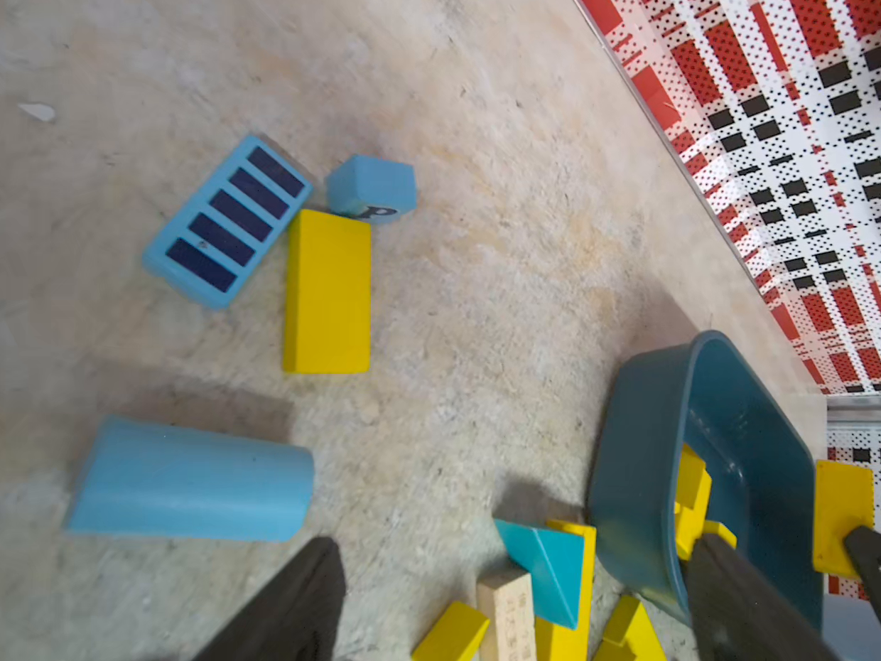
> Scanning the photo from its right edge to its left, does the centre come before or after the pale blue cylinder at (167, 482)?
before
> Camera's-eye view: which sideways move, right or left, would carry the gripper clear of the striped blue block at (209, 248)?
right
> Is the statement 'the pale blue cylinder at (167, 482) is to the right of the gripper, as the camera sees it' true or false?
false
